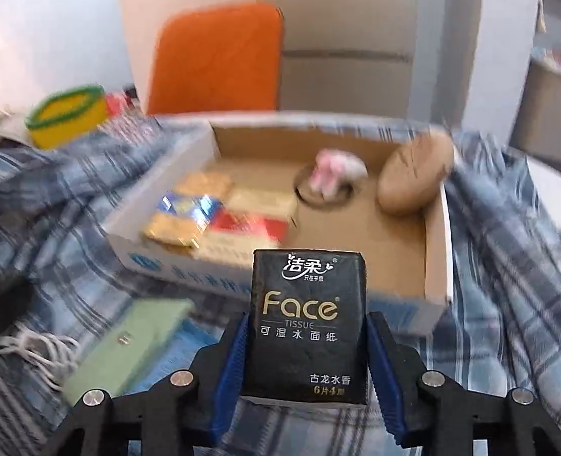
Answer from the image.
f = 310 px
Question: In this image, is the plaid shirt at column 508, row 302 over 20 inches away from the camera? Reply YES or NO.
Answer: NO.

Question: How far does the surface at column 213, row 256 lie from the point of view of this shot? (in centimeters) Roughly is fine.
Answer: That's 20 centimeters.

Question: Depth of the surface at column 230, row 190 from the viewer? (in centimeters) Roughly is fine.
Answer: It's 27 centimeters away.

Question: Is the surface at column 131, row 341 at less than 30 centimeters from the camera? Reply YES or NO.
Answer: YES.

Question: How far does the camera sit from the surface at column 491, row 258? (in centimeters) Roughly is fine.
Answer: The depth is 19 centimeters.

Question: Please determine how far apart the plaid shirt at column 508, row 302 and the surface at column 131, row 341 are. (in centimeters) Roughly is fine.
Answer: approx 24 centimeters

